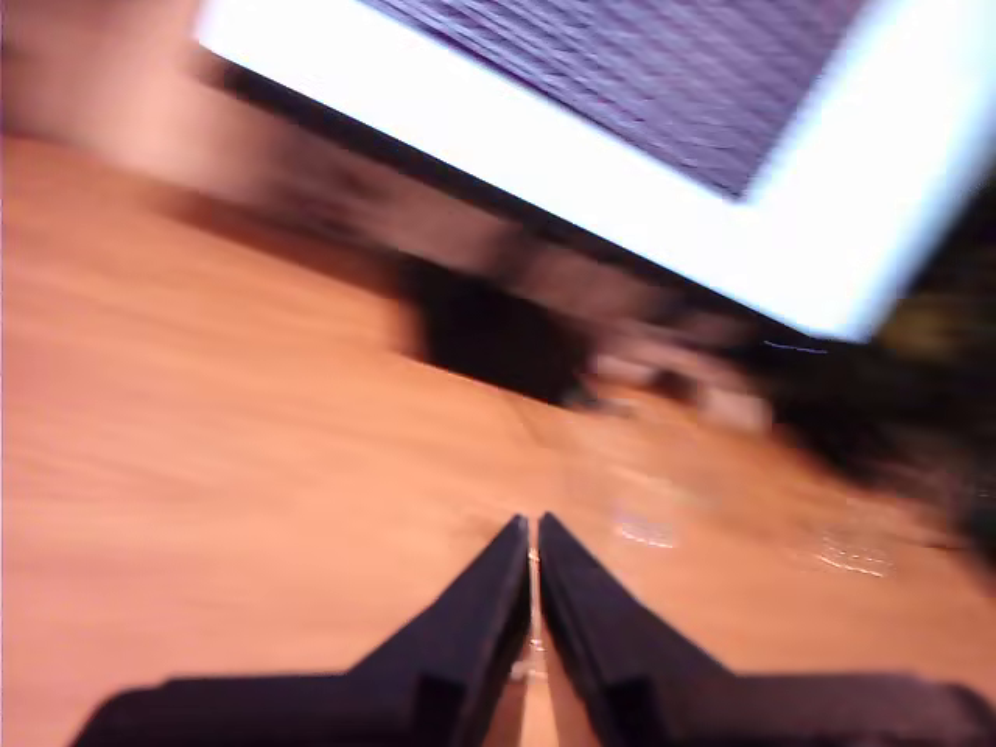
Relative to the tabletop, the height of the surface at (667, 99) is 213 mm.
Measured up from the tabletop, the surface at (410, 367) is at 0 mm.
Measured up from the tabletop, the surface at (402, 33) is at 173 mm.
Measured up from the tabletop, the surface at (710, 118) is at 216 mm.
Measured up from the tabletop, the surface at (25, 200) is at 0 mm.
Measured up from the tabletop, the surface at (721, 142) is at 206 mm.
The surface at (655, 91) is 214 mm above the tabletop.
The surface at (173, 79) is 68 mm above the tabletop.
